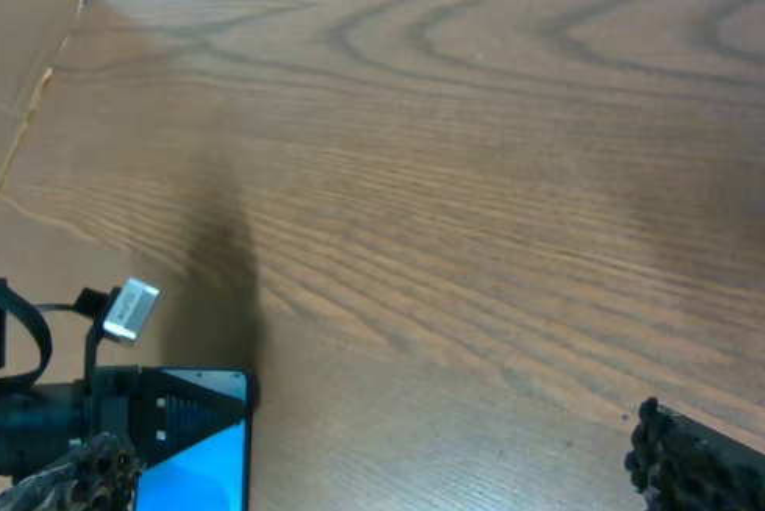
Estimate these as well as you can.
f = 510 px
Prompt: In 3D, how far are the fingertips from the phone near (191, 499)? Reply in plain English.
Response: Measured at the fingertips, my distance to the phone near (191, 499) is 0.327 meters.

